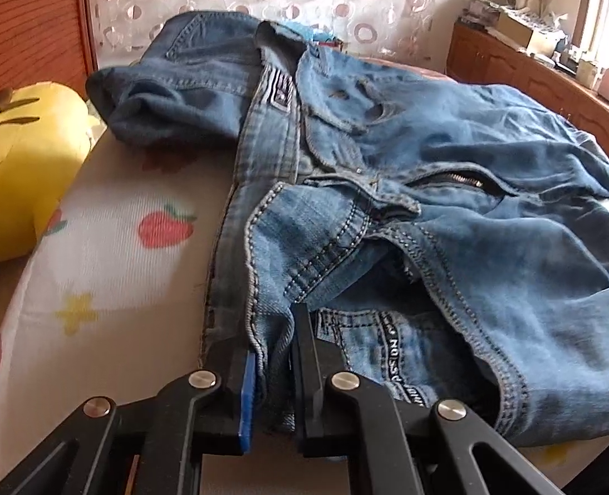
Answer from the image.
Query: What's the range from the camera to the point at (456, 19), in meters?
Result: 1.736 meters
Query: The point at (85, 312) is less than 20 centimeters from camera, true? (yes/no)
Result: Yes
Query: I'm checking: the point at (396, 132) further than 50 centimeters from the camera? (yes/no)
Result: No
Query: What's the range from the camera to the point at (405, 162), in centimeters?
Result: 23.8 centimeters
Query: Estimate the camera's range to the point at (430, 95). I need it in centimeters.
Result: 32.6 centimeters
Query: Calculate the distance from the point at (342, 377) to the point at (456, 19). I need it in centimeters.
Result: 245.9 centimeters
